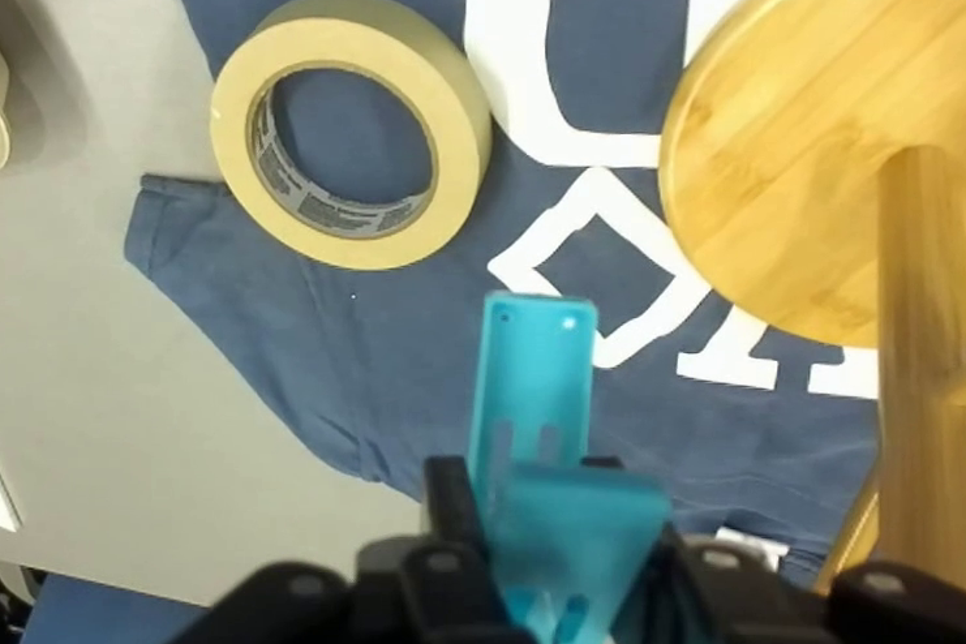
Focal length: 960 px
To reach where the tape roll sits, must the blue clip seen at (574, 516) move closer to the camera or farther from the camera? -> farther
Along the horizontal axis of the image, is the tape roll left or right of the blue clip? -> left
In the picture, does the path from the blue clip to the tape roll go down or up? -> up
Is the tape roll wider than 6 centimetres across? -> yes
